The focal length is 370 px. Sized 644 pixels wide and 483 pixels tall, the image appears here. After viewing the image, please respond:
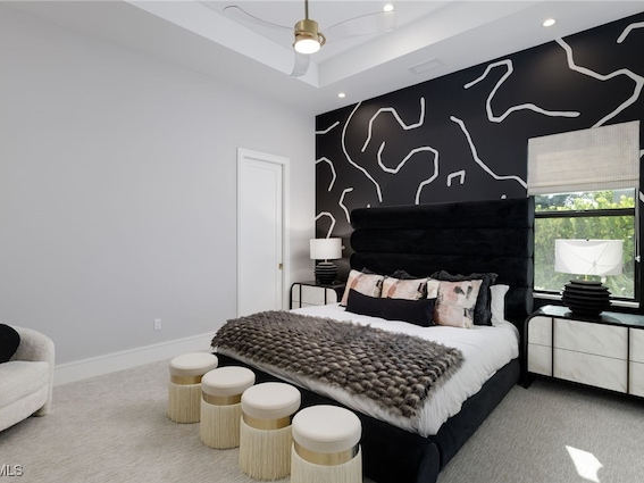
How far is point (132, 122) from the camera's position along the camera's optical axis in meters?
3.45

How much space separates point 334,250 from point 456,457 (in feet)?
9.81

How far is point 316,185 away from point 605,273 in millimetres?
3558

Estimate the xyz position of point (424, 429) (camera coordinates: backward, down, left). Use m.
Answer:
(-1.76, 0.89, -0.48)

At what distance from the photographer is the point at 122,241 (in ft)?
11.1

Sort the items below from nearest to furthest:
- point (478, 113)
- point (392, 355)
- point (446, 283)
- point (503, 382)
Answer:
point (392, 355)
point (503, 382)
point (446, 283)
point (478, 113)

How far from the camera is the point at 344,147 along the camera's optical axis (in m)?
5.04

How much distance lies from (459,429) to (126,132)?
3.58 m

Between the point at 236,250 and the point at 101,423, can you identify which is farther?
the point at 236,250

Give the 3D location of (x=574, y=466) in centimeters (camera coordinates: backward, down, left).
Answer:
(-203, 121, -135)

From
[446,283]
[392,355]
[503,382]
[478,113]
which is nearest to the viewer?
[392,355]

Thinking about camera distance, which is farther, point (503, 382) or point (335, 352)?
point (503, 382)

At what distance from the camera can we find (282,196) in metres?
4.97

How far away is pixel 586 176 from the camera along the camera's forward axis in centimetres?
327

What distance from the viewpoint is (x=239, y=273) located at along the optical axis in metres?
4.38

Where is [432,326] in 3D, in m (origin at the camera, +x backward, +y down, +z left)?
(-3.02, 0.69, -0.89)

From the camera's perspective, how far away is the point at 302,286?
488 cm

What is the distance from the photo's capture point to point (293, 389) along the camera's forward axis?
2043 millimetres

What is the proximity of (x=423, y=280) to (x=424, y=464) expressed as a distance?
1.97 meters

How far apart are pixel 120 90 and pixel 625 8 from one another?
169 inches

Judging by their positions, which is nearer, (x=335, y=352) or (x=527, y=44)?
(x=335, y=352)

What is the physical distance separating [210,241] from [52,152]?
1665mm

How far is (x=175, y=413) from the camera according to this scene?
7.82 ft
